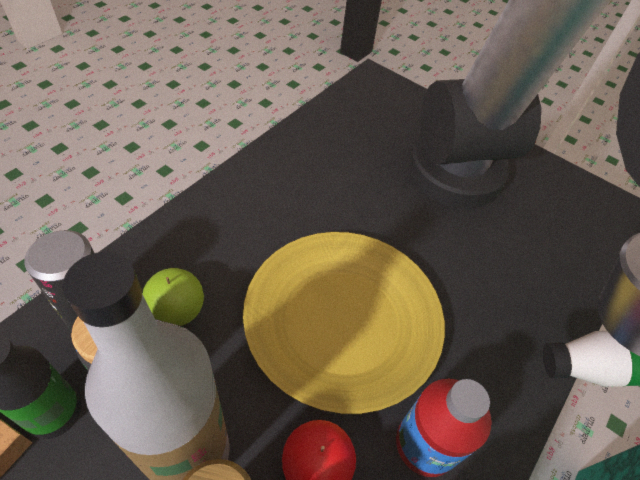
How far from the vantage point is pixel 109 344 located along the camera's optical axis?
0.776ft

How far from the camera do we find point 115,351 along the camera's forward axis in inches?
9.53

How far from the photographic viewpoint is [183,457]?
1.112 feet

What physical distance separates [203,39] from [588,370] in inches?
89.27

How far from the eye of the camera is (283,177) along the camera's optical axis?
0.677 m

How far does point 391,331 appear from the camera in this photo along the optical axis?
545 millimetres

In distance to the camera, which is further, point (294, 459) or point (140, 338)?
point (294, 459)

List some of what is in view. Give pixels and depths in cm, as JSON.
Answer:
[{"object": "plate", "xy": [343, 322], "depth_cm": 54.6}]

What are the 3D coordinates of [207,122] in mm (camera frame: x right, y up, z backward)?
(-444, 464, -1935)

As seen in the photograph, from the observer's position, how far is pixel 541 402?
514 millimetres

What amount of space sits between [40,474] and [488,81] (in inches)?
22.94

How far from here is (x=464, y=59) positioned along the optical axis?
235.7cm

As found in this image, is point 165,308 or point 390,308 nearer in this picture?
point 165,308

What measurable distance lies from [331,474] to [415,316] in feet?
0.675

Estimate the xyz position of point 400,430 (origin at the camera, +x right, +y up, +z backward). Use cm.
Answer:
(7.6, -18.1, -46.5)

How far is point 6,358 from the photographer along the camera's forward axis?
35.7 cm

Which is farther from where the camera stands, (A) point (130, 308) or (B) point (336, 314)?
(B) point (336, 314)

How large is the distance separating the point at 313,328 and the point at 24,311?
0.311 m
